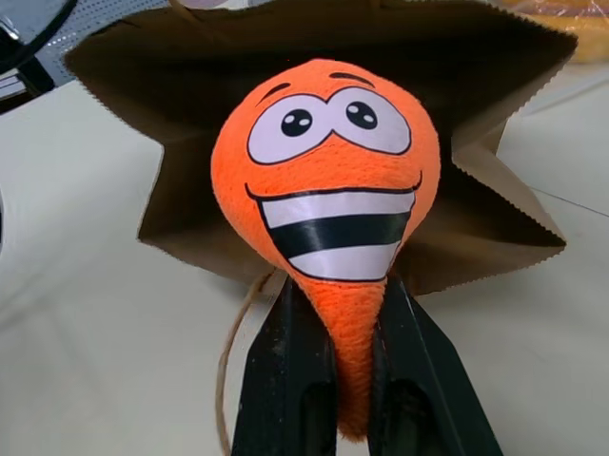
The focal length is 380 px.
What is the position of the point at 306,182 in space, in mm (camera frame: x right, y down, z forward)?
(2, -9, 77)

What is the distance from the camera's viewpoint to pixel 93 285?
27.6cm

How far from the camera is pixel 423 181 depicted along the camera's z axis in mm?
86

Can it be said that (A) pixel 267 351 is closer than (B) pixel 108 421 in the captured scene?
Yes

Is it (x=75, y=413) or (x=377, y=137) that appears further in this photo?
(x=75, y=413)

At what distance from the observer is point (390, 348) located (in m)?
0.062

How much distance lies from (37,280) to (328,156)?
1.001ft

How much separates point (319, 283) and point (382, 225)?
0.017 m

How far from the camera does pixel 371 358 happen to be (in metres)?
0.068

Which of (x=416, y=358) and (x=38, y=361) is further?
(x=38, y=361)

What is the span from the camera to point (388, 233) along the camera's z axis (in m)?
0.075

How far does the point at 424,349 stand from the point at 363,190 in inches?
1.24

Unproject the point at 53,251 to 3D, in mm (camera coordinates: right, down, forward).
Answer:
(-204, 19, 309)

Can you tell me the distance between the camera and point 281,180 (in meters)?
0.080

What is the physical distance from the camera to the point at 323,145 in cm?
8.0

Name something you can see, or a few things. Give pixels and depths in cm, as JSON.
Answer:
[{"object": "carrot plush", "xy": [327, 189], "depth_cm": 7.5}]

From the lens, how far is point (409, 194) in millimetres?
81

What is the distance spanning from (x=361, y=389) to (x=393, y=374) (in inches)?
0.43
